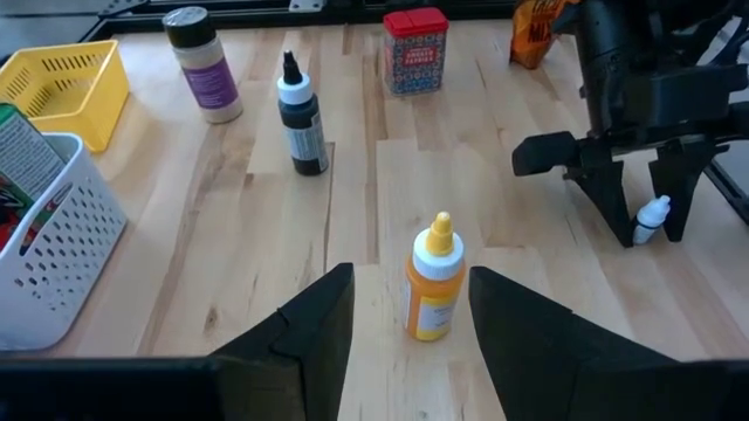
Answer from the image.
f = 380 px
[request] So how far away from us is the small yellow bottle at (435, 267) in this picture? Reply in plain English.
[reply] Depth: 7.9 inches.
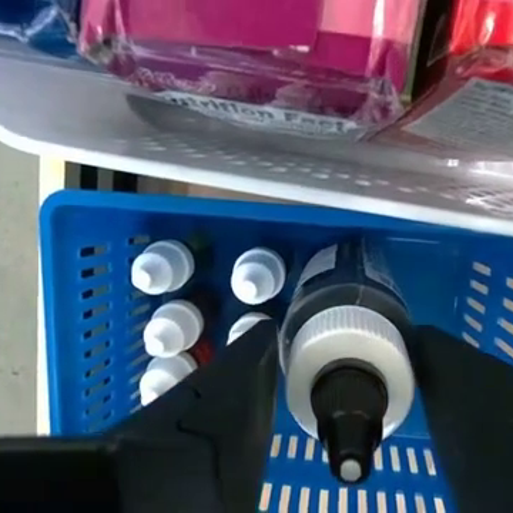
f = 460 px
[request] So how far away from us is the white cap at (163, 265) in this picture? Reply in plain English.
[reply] Depth: 5.9 inches.
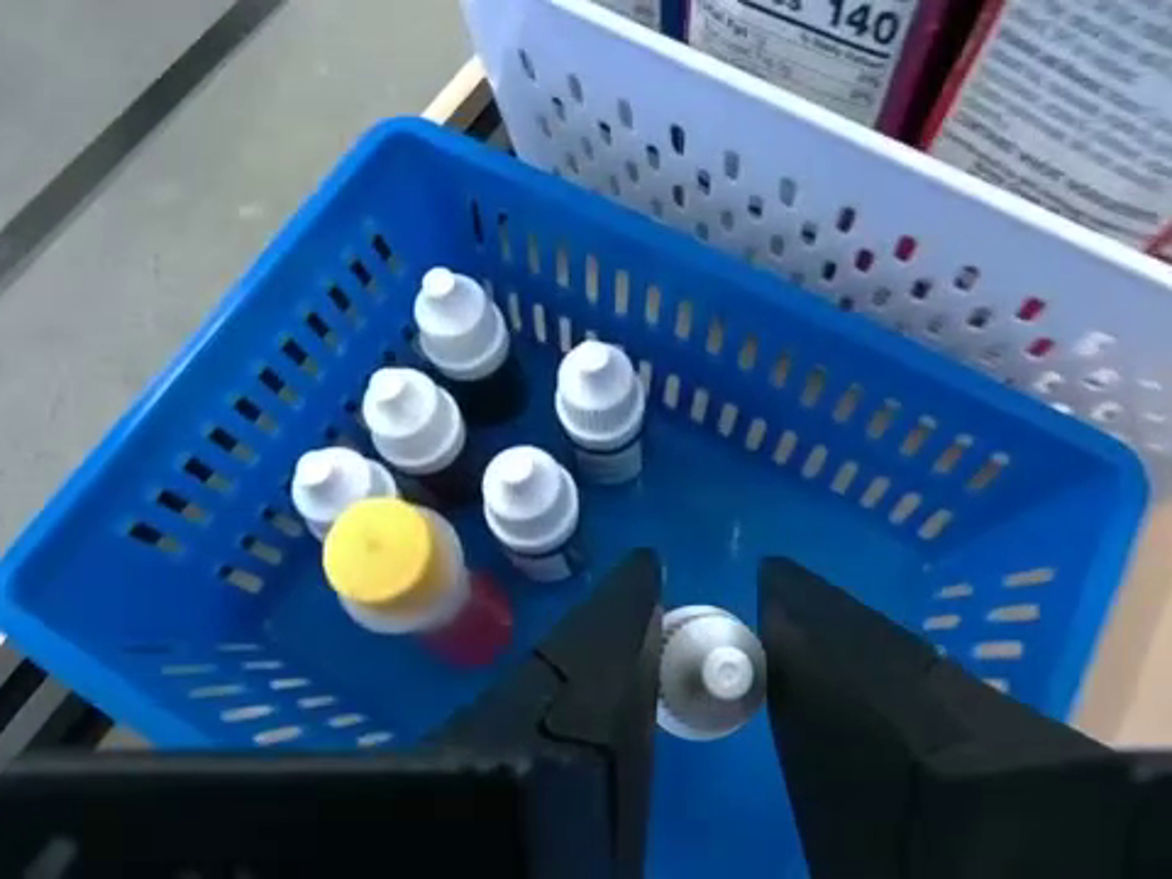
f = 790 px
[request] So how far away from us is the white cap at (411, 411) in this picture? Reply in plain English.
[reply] Depth: 5.8 inches.
